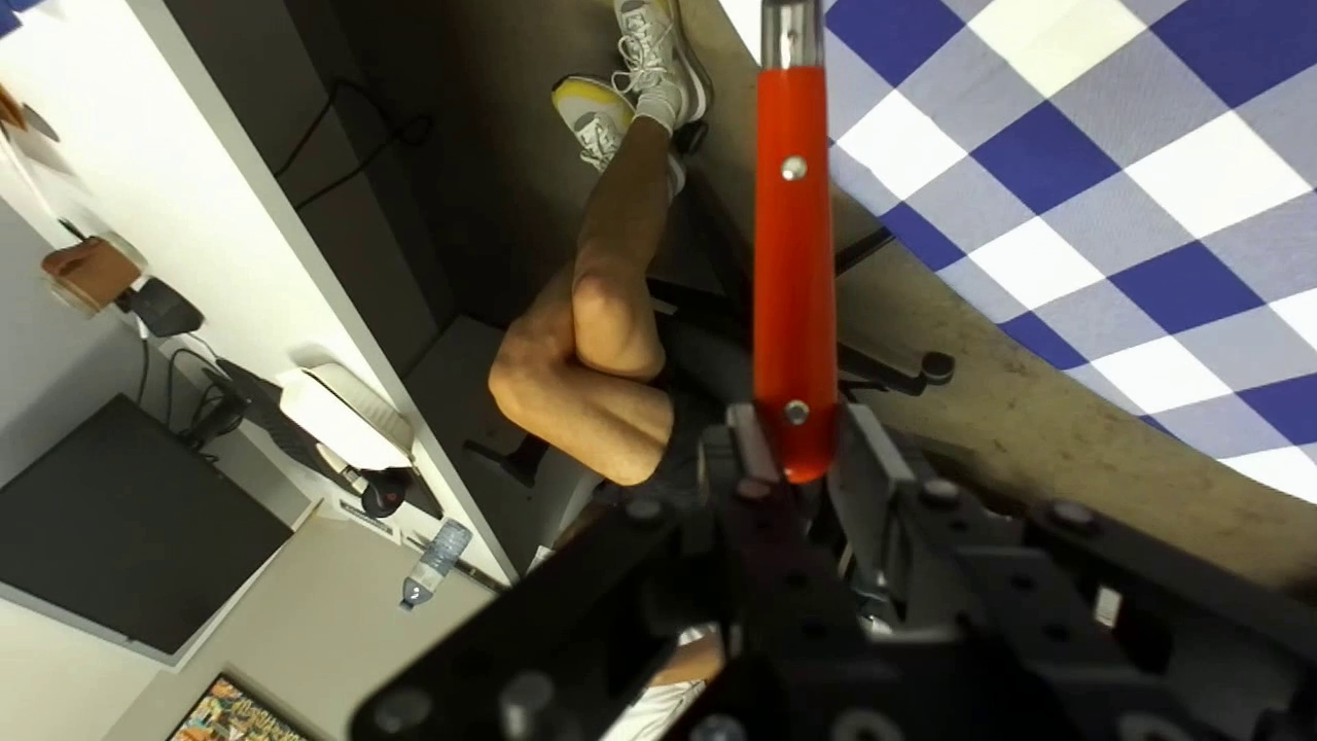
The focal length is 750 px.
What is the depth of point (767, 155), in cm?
16.8
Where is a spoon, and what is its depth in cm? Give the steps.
Pixel: (793, 243)
Edges: (754, 243), (833, 241)
Span in the image = sqrt((833 - 754)^2 + (243 - 241)^2) = 79 px
Actual span ≈ 1.7 cm
Depth = focal length * actual span / span in the image = 750 * 1.7 / 79 = 16.1 cm
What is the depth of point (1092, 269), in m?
0.348
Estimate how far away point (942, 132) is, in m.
0.334
